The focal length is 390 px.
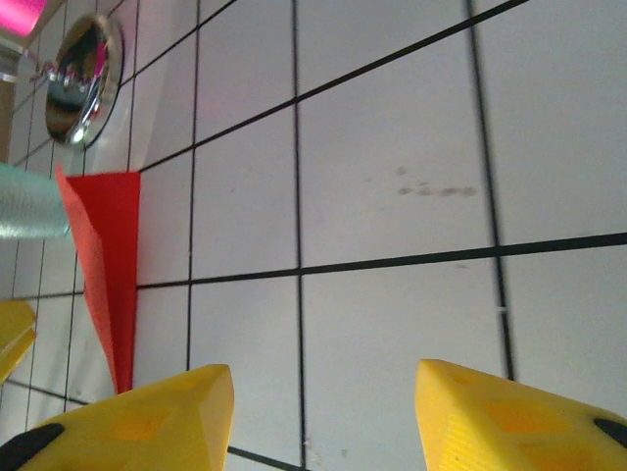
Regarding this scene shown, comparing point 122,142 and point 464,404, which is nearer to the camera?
point 464,404

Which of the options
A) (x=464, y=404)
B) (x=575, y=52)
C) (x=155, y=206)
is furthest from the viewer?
(x=155, y=206)

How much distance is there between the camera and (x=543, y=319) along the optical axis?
0.448ft

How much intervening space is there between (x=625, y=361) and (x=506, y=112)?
97 mm

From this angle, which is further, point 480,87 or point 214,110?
point 214,110

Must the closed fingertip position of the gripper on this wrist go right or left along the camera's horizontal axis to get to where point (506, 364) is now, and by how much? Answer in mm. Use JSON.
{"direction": "right", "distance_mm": 69}

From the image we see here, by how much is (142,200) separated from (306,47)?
0.188 metres

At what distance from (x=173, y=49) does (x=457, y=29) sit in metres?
0.247

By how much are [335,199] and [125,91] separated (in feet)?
0.933

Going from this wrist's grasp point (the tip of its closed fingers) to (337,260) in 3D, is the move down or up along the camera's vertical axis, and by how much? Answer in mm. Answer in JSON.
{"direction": "up", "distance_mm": 24}

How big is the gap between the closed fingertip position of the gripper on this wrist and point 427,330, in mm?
83

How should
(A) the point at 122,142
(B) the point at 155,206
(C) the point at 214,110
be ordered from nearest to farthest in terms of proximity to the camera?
1. (C) the point at 214,110
2. (B) the point at 155,206
3. (A) the point at 122,142

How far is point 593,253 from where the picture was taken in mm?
130

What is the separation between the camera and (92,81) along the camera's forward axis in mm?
376

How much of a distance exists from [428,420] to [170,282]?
24.0 cm

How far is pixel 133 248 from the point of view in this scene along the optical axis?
0.318m

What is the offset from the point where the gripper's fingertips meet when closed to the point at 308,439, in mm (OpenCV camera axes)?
(-5, 65, 99)

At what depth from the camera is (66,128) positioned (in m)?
0.406

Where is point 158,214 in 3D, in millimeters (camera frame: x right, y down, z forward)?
(-123, -20, 306)

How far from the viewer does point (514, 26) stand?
0.507 feet

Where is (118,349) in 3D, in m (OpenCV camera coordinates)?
(-0.154, 0.087, 0.303)

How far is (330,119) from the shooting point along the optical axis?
208 millimetres

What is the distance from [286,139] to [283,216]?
46mm

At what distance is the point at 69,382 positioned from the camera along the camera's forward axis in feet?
1.223

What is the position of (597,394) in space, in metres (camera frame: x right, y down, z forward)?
(0.093, 0.051, 0.125)

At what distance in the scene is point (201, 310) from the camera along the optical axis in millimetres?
258

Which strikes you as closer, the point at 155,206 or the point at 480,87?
the point at 480,87
